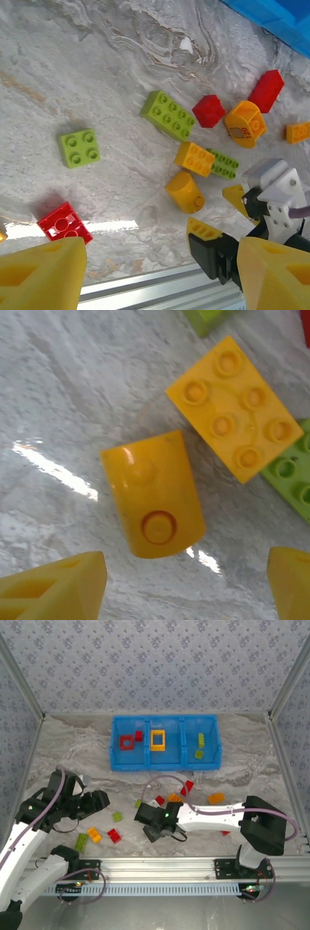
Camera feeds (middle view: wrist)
How far to go forward till I'm level with the flat orange brick near x=241, y=407? Measure in inches. A rough figure will do. Leave out the unit. -> 1
The rounded orange brick near x=154, y=497 sits on which side of the fingers, left or right? -> left
How far into the scene is the rounded orange brick near x=154, y=497, counting from the camera? Measure in inches. A rough figure will do. Leave out the unit. -> 4
With depth held fixed, what translation aligns the gripper with the flat orange brick near x=241, y=407? Measure in inches. A rough figure will do. Leave out the unit. Positive means left and down. -> -1, -2
In the gripper's frame, where vertically is the rounded orange brick near x=154, y=497 compared with the gripper's line of pointing? Measure in inches. A rough figure will do. Leave out the unit. Use signs: + is down. -> -1
